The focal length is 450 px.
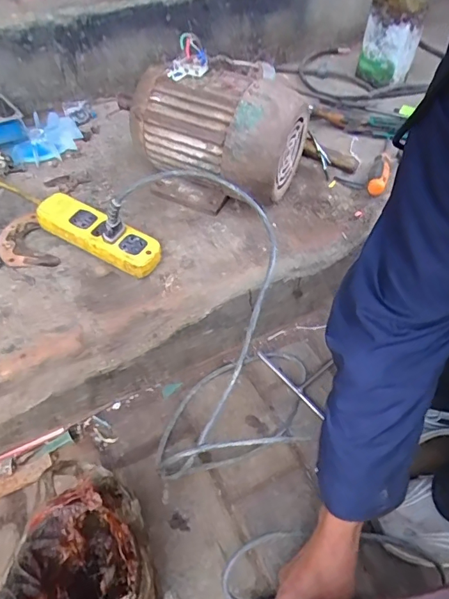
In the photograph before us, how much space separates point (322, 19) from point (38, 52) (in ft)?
2.087

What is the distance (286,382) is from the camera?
0.719 metres

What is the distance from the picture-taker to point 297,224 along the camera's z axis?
2.430 feet

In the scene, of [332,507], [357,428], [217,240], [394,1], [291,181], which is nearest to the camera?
[357,428]

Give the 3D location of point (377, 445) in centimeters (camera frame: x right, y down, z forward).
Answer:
(14.0, 13.4, 41.2)

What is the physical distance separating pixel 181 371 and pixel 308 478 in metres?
0.248

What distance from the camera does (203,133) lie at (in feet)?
2.070

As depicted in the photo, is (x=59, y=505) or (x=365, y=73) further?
(x=365, y=73)

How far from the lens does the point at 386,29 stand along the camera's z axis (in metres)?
0.925

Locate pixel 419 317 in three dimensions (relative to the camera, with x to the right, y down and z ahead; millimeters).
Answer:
(151, 14, 348)

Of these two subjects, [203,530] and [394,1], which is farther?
[394,1]

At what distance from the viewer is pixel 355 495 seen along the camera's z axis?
1.428 feet

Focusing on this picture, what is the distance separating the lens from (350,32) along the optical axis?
1092mm

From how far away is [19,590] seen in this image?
38.9 cm

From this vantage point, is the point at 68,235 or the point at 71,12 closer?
the point at 68,235

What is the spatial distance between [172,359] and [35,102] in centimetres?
57.9

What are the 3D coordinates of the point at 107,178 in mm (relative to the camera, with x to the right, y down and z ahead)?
(-198, -205, 761)

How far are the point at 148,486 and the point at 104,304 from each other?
0.258 meters

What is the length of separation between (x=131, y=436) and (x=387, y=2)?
3.168 feet

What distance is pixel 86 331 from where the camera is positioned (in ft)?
1.998

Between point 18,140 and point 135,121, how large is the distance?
24.6 cm

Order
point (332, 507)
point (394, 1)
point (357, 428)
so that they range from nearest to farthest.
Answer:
point (357, 428) → point (332, 507) → point (394, 1)

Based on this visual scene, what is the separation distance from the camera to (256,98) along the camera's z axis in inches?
23.95
